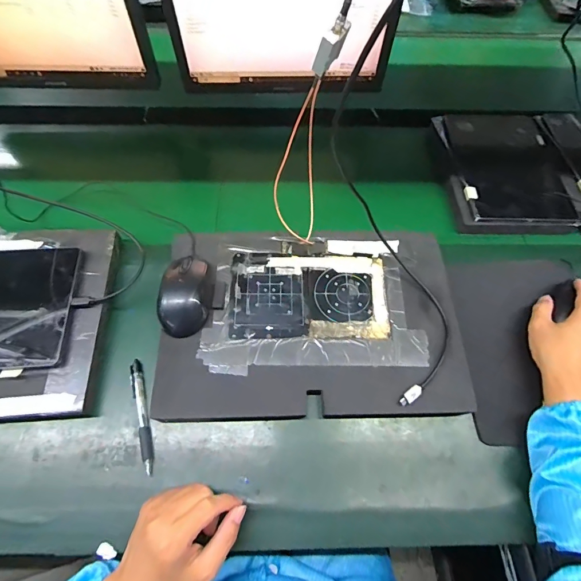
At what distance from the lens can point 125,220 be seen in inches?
24.62

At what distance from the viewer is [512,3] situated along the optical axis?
0.924 meters

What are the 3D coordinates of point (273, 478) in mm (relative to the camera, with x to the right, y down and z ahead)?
(-20, 215, 408)

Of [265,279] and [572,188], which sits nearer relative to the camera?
[265,279]

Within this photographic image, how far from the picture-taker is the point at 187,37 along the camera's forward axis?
1.926 feet

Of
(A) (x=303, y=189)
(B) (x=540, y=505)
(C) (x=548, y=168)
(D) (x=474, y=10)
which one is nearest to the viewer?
(B) (x=540, y=505)

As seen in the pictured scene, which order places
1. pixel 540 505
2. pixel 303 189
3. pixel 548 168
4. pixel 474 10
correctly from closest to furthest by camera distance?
pixel 540 505 < pixel 303 189 < pixel 548 168 < pixel 474 10

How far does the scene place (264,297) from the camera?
48.2 centimetres

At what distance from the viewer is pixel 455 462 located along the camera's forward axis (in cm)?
42.4

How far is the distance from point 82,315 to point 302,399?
30.1 centimetres

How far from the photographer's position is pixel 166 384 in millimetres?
423

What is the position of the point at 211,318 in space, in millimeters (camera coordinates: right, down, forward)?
(-103, 36, 465)

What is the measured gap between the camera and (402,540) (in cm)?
38.4

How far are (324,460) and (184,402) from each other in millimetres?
179

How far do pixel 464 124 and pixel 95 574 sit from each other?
2.728 ft

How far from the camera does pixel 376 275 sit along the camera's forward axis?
0.499 m

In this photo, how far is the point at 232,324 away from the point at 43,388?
231mm

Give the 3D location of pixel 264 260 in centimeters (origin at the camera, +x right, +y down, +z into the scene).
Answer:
(-3.7, -4.2, 50.8)

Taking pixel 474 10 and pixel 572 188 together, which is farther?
pixel 474 10

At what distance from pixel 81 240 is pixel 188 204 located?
0.196 meters

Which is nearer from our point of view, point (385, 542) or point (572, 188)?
point (385, 542)

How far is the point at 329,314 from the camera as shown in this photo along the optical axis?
0.475 m

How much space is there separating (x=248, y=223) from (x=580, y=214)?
0.536 m
